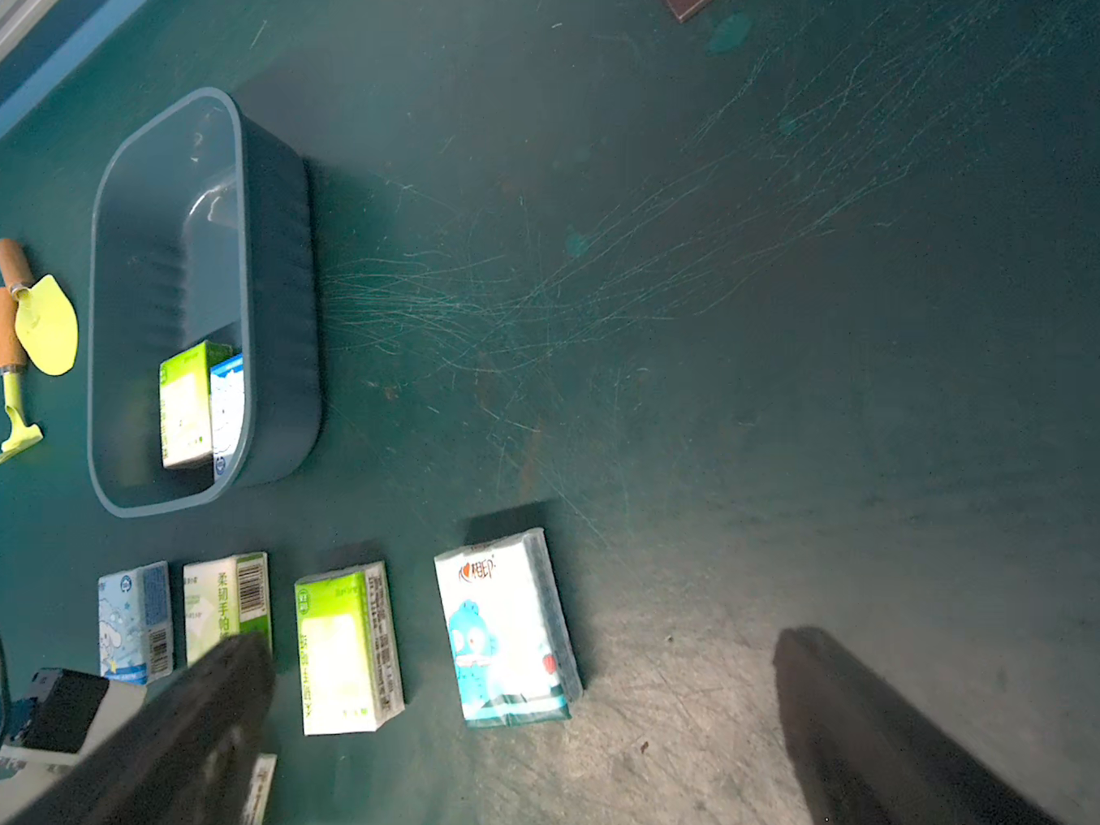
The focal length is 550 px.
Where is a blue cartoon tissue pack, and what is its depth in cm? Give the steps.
Pixel: (519, 680)
Edges: (452, 648), (564, 620)
Size in the image = √((564 - 452)² + (648 - 620)²) = 115 px
True size ≈ 5.6 cm
Depth = focal length × true size / size in the image = 550 × 5.6 / 115 = 26.8 cm
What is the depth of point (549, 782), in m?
0.262
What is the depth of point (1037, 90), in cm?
20.7
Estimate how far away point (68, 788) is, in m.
0.062
